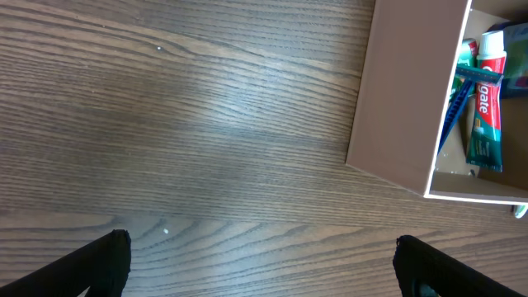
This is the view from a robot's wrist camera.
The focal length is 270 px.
How far must I push the gripper forward so the fingertips line up with the toothpaste tube located at (484, 155)? 7.4in
The toothpaste tube located at (484, 155) sits on which side of the fingers, left or right? Right
